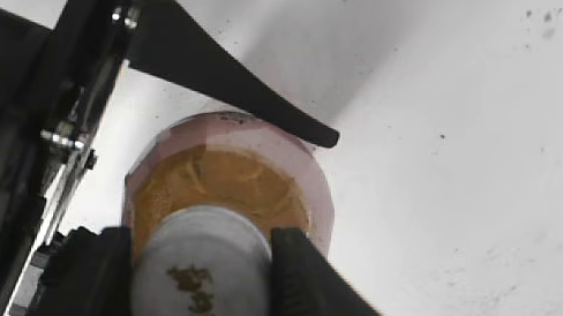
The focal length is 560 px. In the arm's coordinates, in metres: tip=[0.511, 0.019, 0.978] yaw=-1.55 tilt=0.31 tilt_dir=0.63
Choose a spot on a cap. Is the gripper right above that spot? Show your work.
Cap: pixel (201, 284)
Going straight down, the gripper lands at: (203, 271)
Offset right in the image ~ 0.001 m
Offset up in the image ~ 0.002 m
Image right, in the arm's axes = (cos(yaw), sin(yaw)) = (cos(-1.55), sin(-1.55)) = (0.021, -1.000)
Image up, in the arm's axes = (-sin(yaw), cos(yaw)) = (1.000, 0.021)
Move = offset right * image right + offset up * image up = 0.001 * (0.021, -1.000) + 0.002 * (1.000, 0.021) = (0.002, -0.001) m
Target = tip + move = (0.511, 0.019) + (0.002, -0.001) = (0.513, 0.018) m
Length of the move = sqrt(0.002**2 + (-0.001)**2) = 0.002 m
Lined up (within 0.02 m)? 0.002 < 0.02, so yes
